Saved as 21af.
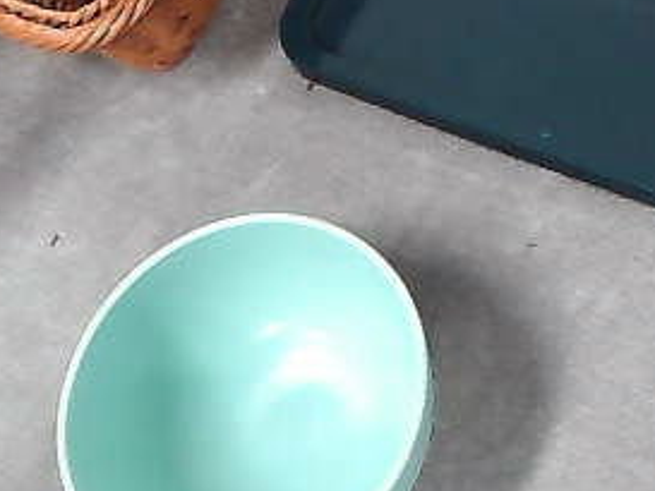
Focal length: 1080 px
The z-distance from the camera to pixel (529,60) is 398 mm.
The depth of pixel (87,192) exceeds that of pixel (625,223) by 95 mm.
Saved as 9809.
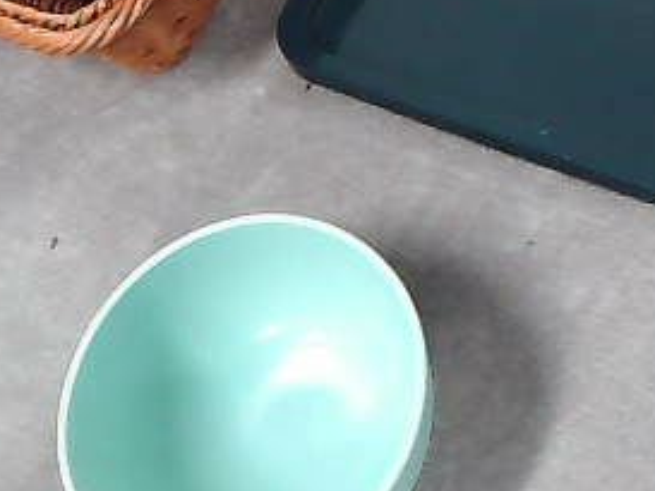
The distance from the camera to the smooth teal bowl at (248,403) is 376 mm.
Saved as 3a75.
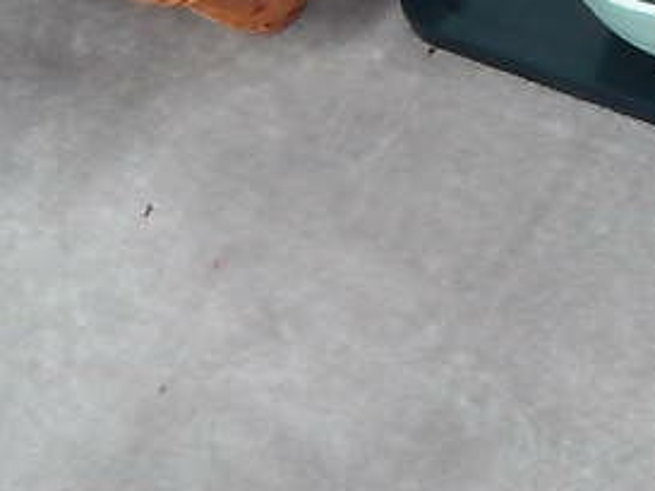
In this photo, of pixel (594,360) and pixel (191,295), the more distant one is pixel (191,295).
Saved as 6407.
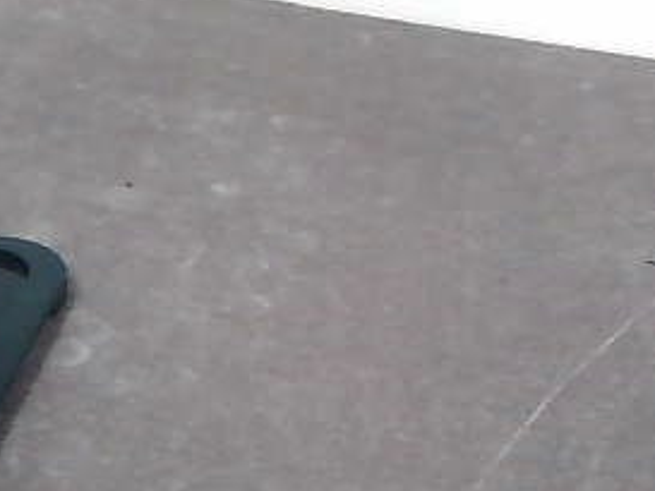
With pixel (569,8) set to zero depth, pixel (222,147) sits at -192 mm.
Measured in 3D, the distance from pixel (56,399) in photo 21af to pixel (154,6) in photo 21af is 153 mm.
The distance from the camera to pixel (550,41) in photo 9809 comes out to 398 mm.
